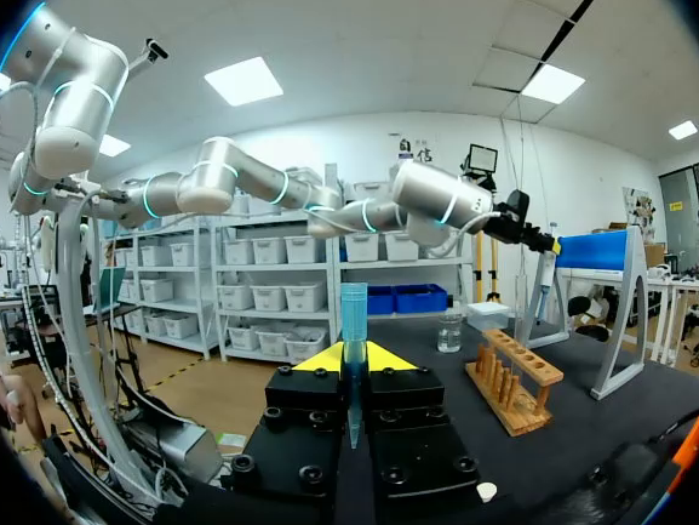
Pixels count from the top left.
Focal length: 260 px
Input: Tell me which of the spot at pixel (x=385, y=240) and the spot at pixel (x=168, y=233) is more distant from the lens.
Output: The spot at pixel (x=168, y=233)
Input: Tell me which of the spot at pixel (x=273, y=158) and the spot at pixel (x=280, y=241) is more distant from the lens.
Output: The spot at pixel (x=273, y=158)
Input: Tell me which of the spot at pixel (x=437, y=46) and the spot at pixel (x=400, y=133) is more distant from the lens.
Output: The spot at pixel (x=400, y=133)
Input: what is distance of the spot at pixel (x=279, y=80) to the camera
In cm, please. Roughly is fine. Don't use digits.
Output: One hundred eighty-seven centimetres
